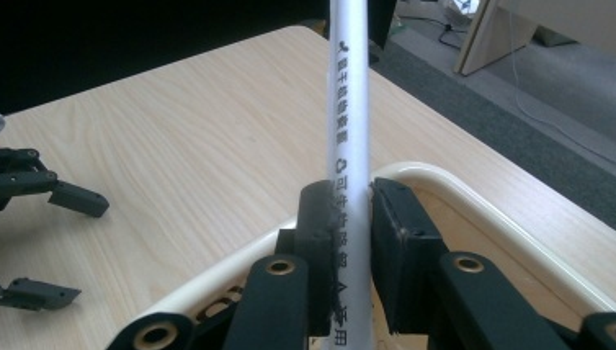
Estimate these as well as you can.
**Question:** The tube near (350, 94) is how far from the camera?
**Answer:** 0.114 m

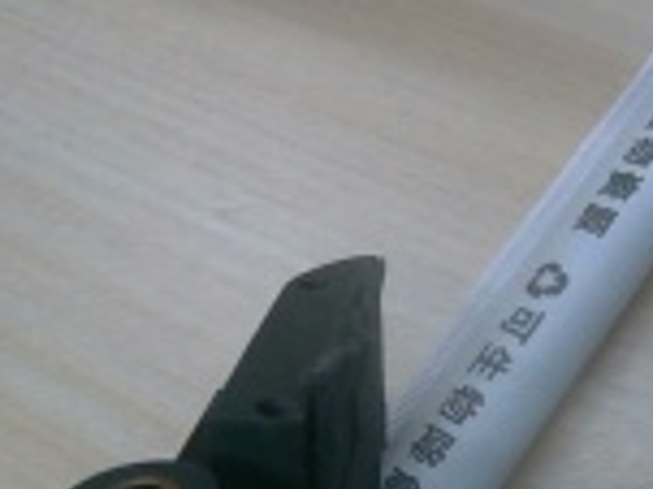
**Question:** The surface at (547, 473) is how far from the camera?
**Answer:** 0.109 m

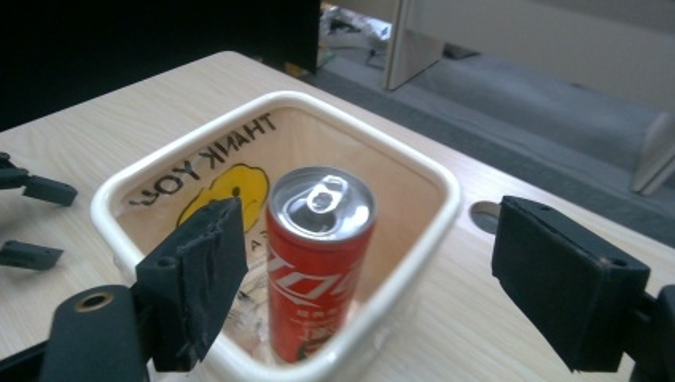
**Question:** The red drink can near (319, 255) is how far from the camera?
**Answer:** 0.160 m

